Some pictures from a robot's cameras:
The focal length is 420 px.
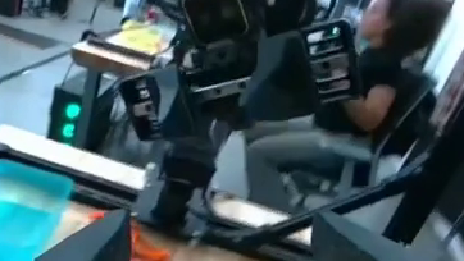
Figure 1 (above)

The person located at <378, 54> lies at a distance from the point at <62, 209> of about 1.78 m.
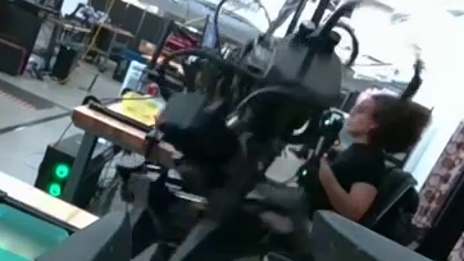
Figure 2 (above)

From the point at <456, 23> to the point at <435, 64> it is 0.46 m.
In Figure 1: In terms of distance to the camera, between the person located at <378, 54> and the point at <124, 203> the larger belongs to the person located at <378, 54>.
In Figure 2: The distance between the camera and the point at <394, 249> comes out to 0.08 m.
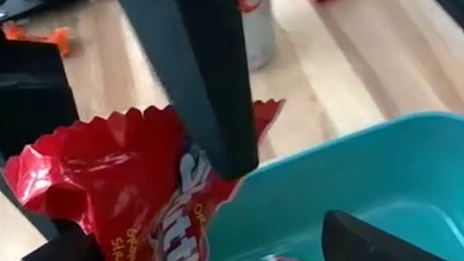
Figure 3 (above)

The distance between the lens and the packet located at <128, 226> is 0.09 m.
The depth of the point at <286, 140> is 0.34 m.
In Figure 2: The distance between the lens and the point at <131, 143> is 1.74 m.
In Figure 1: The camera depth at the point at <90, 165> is 0.80 m.
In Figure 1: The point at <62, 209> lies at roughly 0.61 m from the camera.
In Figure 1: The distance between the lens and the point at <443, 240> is 3.05 m.
